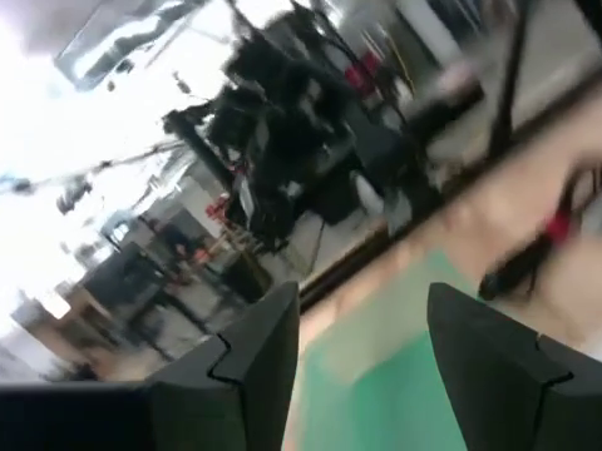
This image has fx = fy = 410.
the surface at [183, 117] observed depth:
107 centimeters.
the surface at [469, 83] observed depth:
96 centimeters.
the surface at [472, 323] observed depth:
8 centimeters.
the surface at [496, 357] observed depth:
7 centimeters.
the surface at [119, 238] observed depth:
391 centimeters.
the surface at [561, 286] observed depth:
33 centimeters.
